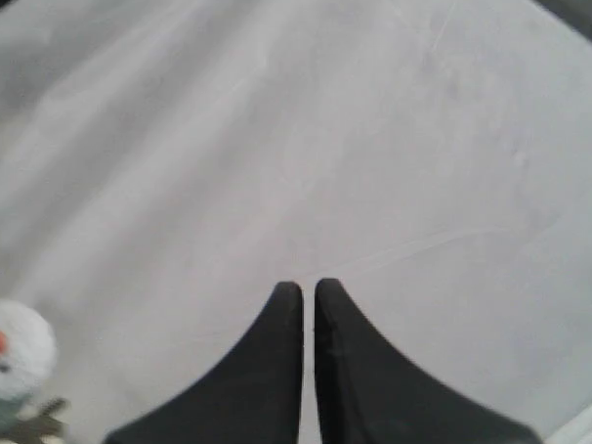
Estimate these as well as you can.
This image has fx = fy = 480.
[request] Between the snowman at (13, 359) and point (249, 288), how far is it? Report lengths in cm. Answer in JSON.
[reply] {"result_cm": 34.4}
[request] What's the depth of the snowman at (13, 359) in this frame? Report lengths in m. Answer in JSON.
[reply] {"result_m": 0.461}
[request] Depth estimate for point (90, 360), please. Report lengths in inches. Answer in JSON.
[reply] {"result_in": 29.5}
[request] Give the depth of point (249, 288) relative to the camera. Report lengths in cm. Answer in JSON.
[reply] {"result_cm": 74.3}
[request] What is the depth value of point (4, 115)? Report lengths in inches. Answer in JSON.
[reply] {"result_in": 31.6}
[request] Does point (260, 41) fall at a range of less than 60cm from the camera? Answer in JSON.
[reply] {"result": false}
